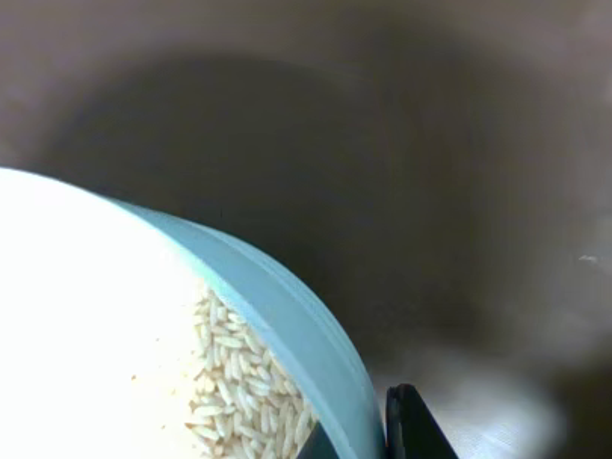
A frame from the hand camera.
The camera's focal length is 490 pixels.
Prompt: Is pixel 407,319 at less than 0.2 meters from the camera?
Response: Yes

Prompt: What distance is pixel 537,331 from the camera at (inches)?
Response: 4.4 inches

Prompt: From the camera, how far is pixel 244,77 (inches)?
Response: 5.2 inches

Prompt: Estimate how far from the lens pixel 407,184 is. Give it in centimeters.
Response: 12.0 centimeters

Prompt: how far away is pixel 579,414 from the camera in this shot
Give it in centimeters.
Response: 11.0 centimeters

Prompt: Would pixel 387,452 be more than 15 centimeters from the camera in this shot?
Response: No

